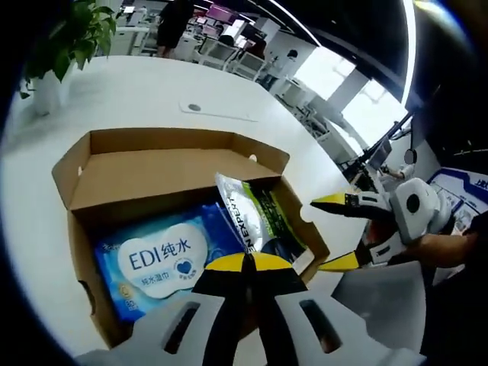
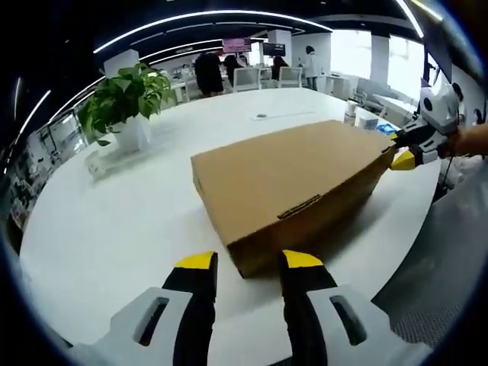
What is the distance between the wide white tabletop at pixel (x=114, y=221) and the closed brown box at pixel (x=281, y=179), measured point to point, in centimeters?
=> 33.4 centimetres.
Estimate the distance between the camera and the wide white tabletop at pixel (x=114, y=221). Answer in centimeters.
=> 23.9 centimetres.
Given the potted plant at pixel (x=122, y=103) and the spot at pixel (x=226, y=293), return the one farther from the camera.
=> The potted plant at pixel (x=122, y=103).
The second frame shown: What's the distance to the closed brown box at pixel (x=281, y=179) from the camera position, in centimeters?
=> 14.8 centimetres.
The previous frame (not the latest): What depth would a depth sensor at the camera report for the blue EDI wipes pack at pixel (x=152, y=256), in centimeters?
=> 13.8 centimetres.
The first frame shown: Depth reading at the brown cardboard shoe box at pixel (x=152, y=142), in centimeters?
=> 23.8 centimetres.
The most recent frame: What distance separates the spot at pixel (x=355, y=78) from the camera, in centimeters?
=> 340.2 centimetres.
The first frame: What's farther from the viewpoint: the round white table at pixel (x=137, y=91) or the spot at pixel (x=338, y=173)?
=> The spot at pixel (x=338, y=173).
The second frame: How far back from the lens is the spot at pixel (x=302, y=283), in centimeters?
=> 6.7 centimetres.
